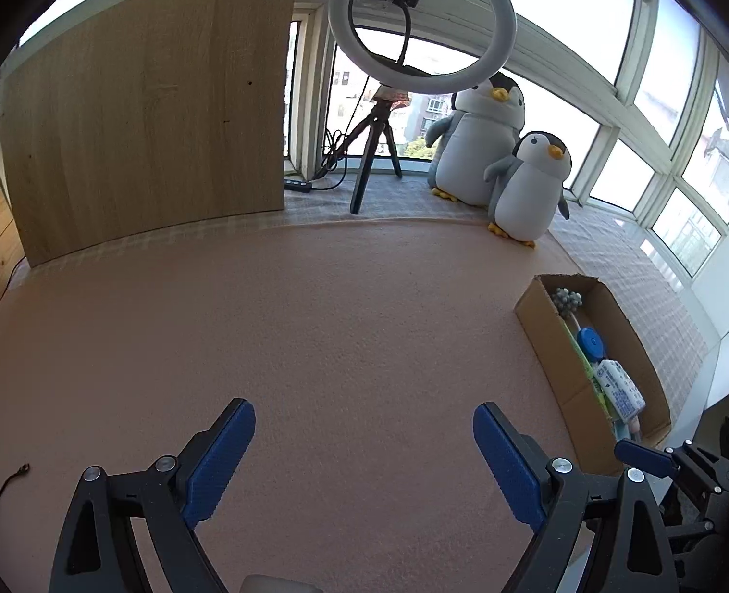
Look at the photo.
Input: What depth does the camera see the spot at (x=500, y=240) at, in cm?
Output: 48.8 centimetres
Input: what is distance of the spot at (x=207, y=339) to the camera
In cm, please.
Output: 27.4 centimetres
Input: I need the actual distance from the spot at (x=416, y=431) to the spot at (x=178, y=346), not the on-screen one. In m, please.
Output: 0.252 metres
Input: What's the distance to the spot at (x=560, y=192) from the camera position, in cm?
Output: 41.4 centimetres
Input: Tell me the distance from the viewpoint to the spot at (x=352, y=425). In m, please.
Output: 0.240 metres
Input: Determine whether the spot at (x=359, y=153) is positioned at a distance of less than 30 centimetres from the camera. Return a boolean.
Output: False
